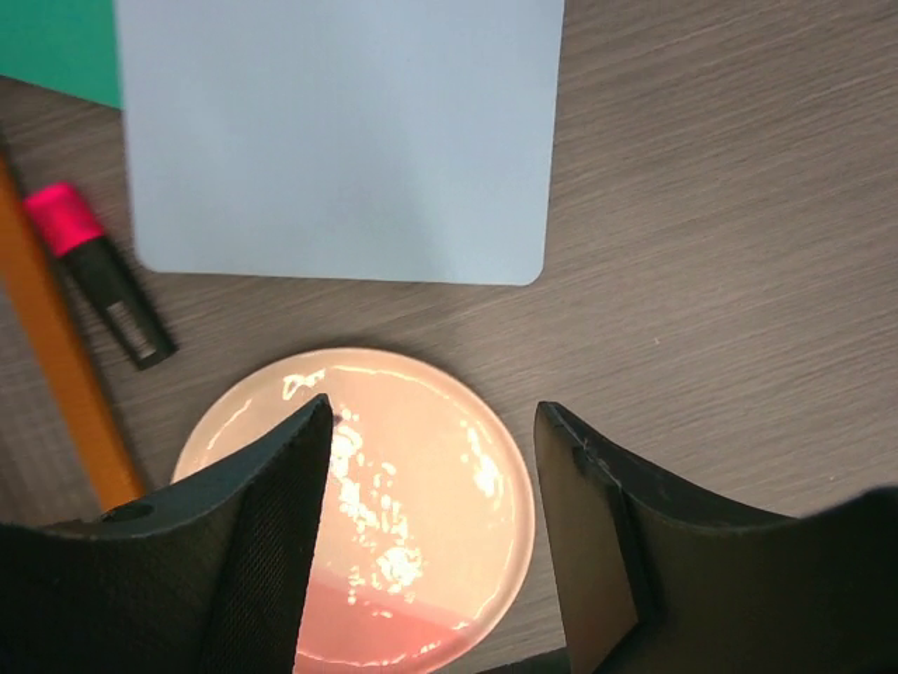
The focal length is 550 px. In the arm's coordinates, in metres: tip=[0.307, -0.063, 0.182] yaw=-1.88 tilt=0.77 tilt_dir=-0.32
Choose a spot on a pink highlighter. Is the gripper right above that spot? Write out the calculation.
Pink highlighter: pixel (73, 235)
Going straight down, the gripper lands at: (438, 339)
Gap right in the image ≈ -0.192 m
Gap up in the image ≈ 0.057 m
Image right, in the arm's axes = (cos(yaw), sin(yaw)) = (cos(-1.88), sin(-1.88)) = (-0.304, -0.953)
Image up, in the arm's axes = (-sin(yaw), cos(yaw)) = (0.953, -0.304)
Move = gap right × image right + gap up × image up = -0.192 × (-0.304, -0.953) + 0.057 × (0.953, -0.304) = (0.113, 0.166) m
New position = tip + move = (0.307, -0.063) + (0.113, 0.166) = (0.420, 0.103) m
Length of the move = √(0.113² + 0.166²) = 0.201 m
Lined up (within 0.02 m)? 0.201 ≥ 0.02, so no
